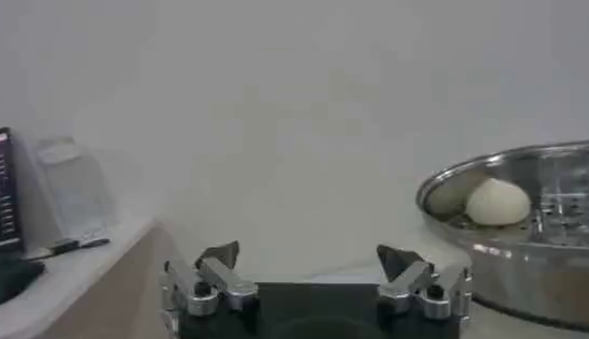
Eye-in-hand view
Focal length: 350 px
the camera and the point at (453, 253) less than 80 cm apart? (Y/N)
Y
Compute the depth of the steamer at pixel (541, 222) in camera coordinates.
45.7 cm
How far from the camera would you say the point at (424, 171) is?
71.2 cm
